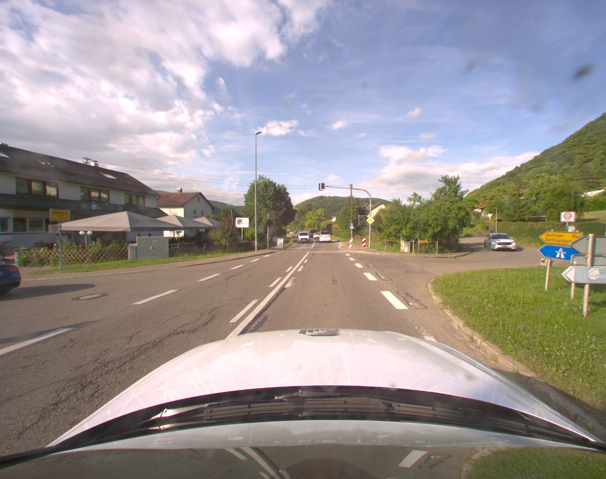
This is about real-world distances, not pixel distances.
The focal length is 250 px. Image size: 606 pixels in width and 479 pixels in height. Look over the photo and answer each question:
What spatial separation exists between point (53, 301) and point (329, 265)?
9296mm

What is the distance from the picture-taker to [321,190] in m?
24.3

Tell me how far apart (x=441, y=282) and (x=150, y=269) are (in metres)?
13.6

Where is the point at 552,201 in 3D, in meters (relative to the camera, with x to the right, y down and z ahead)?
(33.04, -4.89, 30.78)

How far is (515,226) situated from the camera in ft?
100.0

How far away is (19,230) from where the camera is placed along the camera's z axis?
24.8 meters

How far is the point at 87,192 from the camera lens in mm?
27279

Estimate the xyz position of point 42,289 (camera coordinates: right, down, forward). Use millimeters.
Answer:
(-9051, 1720, 9230)

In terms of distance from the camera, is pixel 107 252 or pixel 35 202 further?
pixel 35 202

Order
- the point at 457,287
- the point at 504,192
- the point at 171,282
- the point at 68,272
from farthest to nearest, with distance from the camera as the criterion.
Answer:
the point at 504,192, the point at 68,272, the point at 171,282, the point at 457,287

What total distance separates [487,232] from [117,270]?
174 ft

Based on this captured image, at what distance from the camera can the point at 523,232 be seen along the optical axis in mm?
28657

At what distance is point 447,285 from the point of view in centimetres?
630

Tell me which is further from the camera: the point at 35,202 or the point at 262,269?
the point at 35,202

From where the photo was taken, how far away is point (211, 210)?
2039 inches

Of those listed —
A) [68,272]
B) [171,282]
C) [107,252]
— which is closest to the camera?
[171,282]

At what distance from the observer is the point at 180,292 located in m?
7.27

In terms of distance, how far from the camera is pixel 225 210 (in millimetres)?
44047

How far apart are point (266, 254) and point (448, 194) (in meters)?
16.0

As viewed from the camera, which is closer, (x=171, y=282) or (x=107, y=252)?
(x=171, y=282)

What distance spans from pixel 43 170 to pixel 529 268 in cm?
3816

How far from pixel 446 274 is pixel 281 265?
24.5ft

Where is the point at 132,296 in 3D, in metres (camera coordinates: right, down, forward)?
(-4.65, 1.55, 7.11)
